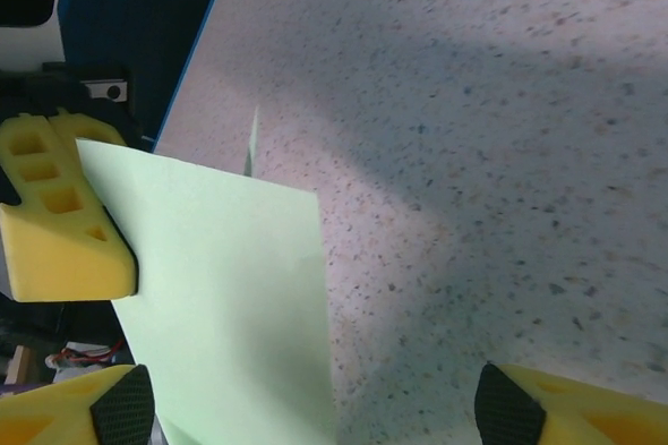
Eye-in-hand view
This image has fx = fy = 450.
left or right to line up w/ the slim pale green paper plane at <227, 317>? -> left
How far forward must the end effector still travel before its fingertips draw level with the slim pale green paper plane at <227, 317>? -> 0.7 in
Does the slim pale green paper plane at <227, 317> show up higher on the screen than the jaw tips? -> yes
